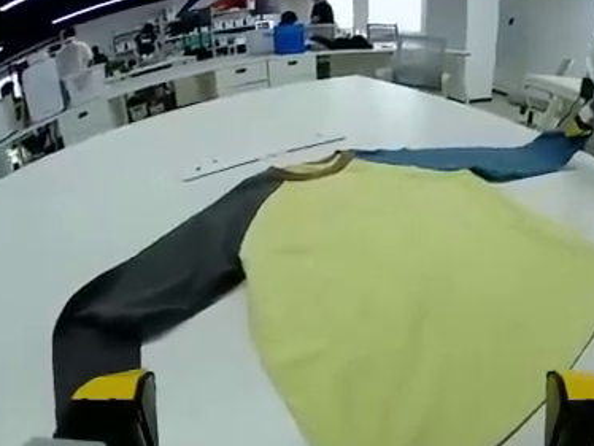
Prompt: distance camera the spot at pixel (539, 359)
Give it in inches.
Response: 7.2

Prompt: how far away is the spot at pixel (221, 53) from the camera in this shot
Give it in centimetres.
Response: 513.8

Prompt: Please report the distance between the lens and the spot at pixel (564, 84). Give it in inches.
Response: 59.1

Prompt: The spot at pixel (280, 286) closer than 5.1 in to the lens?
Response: no

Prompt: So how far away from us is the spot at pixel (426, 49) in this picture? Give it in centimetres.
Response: 250.9

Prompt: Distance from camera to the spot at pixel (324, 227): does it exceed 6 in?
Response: yes

